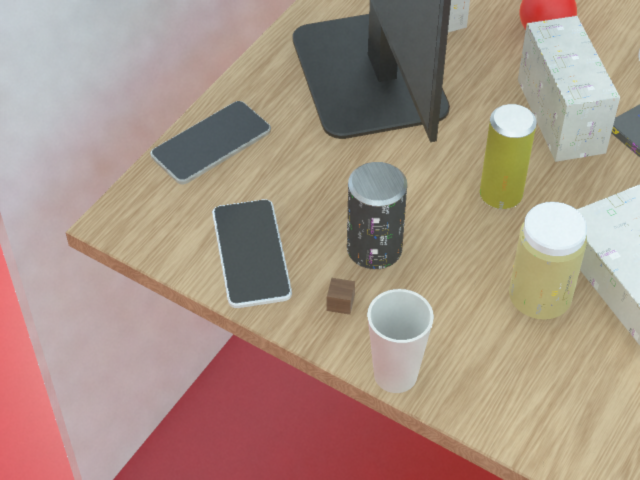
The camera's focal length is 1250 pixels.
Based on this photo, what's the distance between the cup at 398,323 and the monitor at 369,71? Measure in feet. 1.5
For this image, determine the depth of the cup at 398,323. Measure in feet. 4.4
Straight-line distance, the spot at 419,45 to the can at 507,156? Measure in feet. 0.6
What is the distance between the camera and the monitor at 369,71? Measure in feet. 5.5
